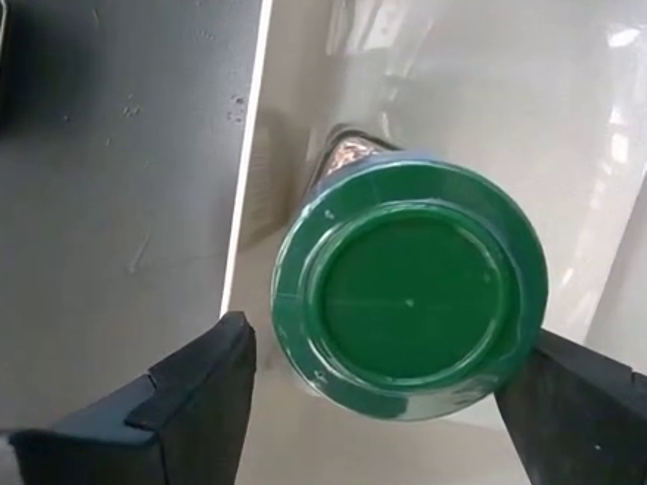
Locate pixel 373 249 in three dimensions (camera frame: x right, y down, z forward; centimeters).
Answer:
(0.8, 0.1, 8.0)

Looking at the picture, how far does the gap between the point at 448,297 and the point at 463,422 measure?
149 mm

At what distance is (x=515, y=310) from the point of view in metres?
0.080

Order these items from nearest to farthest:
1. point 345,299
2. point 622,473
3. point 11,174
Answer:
point 622,473
point 345,299
point 11,174

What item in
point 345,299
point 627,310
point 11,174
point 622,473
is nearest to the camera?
point 622,473

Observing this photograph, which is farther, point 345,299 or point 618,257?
point 618,257

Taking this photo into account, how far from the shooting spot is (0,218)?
7.85 inches

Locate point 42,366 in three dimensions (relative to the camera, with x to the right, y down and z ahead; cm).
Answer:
(-12.9, 5.7, 21.6)

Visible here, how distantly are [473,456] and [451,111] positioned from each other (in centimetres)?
13.5

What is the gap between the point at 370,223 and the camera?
0.259 ft

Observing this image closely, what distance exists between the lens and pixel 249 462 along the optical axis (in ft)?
0.520

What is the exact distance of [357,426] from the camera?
191 millimetres

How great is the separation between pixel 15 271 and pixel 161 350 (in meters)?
0.071

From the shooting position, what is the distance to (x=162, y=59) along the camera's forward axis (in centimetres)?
18.1

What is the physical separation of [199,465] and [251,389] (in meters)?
0.026

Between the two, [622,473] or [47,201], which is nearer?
[622,473]

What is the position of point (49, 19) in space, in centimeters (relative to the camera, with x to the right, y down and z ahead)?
(-10.2, -8.3, 17.9)

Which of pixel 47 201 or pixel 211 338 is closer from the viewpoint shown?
pixel 211 338

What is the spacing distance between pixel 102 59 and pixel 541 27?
0.161m

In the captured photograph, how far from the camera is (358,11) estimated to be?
6.72 inches

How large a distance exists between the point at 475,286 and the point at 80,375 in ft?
0.659

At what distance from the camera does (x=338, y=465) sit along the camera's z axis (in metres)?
0.169

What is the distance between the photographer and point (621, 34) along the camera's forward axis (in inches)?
6.55
